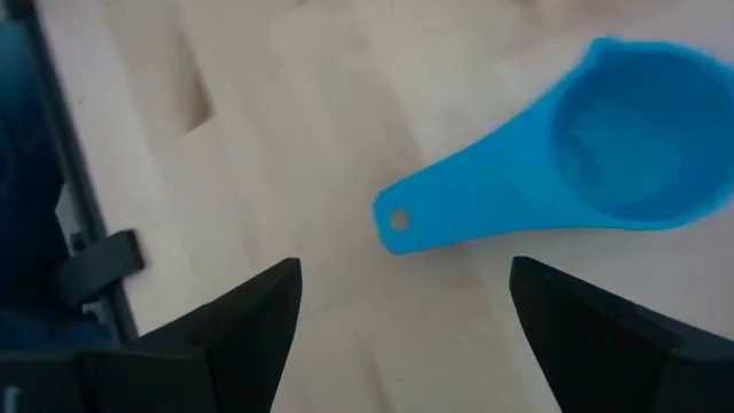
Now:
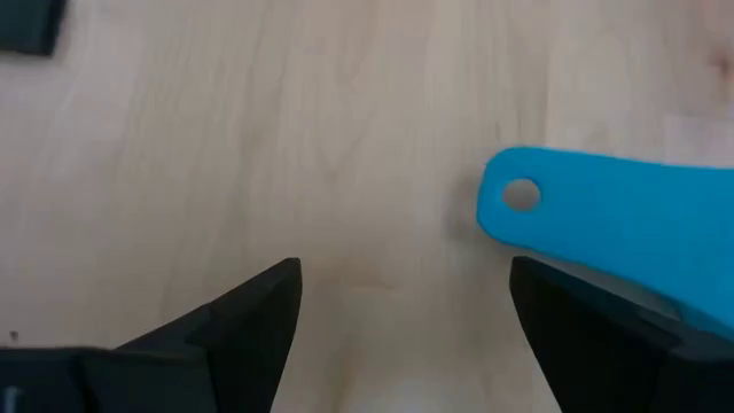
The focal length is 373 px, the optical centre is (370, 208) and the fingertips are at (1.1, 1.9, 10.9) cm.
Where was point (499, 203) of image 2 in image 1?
[391, 231]
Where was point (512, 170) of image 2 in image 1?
[388, 207]
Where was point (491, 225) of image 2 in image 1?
[393, 247]
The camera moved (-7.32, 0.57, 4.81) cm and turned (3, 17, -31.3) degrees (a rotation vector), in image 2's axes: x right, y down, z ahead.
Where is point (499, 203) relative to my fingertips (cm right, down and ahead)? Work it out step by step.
In image 1: (391, 231)
Lens distortion: small
With the camera's turn undone = (391, 231) rotated by (-3, -17, 31.3) degrees = (263, 228)
Parallax in x = 263 - 499 = -236 px
Pixels from centre = 263 - 370 = -107 px
Depth = (focal length · move right - pixels from centre · move ahead) / parallax = (373 · (-7.32) - (-107) · 4.81) / (-236) = (-2730.36 - (-514.67)) / (-236) = -2215.69 / (-236) = 9.4 cm
Right of the camera = (x - centre x) · depth / focal length = (499 - 370) · 9.4 / 373 = 3.3 cm
Down from the camera = (y - centre y) · depth / focal length = (203 - 208) · 9.4 / 373 = -0.1 cm
From the fingertips = (right, down, depth) - fingertips = (3.3, -0.1, 9.4) - (1.1, 1.9, 10.9) = (2.2, -2.0, -1.5) cm
Between the fingers? no
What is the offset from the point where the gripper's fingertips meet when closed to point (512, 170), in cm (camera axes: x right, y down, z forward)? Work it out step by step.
In image 1: (388, 207)
Lens distortion: small
With the camera's turn undone = (388, 207) rotated by (-3, -17, 31.3) degrees = (273, 205)
Parallax in x = 273 - 512 = -239 px
Pixels from centre = 273 - 370 = -97 px
Depth = (focal length · move right - pixels from centre · move ahead) / parallax = (373 · (-7.32) - (-97) · 4.81) / (-239) = (-2730.36 - (-466.57)) / (-239) = -2263.79 / (-239) = 9.5 cm
Right of the camera = (x - centre x) · depth / focal length = (512 - 370) · 9.5 / 373 = 3.6 cm
Down from the camera = (y - centre y) · depth / focal length = (170 - 208) · 9.5 / 373 = -1.0 cm
From the fingertips = (right, down, depth) - fingertips = (3.6, -1.0, 9.5) - (1.1, 1.9, 10.9) = (2.5, -2.9, -1.4) cm
Between the fingers? no
